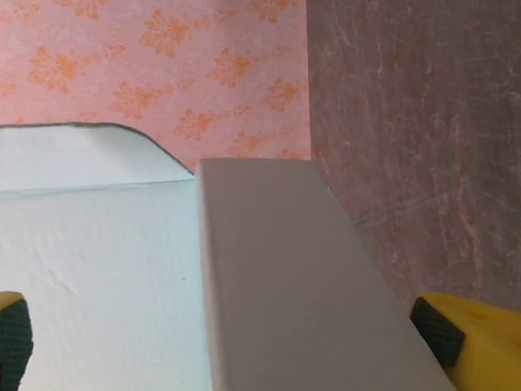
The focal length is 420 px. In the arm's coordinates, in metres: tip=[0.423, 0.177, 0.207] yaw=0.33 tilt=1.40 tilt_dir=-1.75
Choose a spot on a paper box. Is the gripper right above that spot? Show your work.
Paper box: pixel (69, 215)
Going straight down, the gripper lands at: (310, 277)
Error right in the picture ≈ -0.033 m
Error up in the picture ≈ -0.041 m (as if seen from straight overhead; perspective puts the point's pixel above the landing spot)
Picture right, in the arm's axes = (cos(yaw), sin(yaw)) = (cos(0.33), sin(0.33)) = (0.946, 0.324)
Picture up, in the arm's axes = (-sin(yaw), cos(yaw)) = (-0.324, 0.946)
Move = error right * picture right + error up * picture up = -0.033 * (0.946, 0.324) + (-0.041) * (-0.324, 0.946) = (-0.018, -0.049) m
Target = tip + move = (0.423, 0.177) + (-0.018, -0.049) = (0.405, 0.128) m
Length of the move = sqrt((-0.018)^2 + (-0.049)^2) = 0.052 m
Lined up (within 0.02 m)? 0.052 >= 0.02, so no
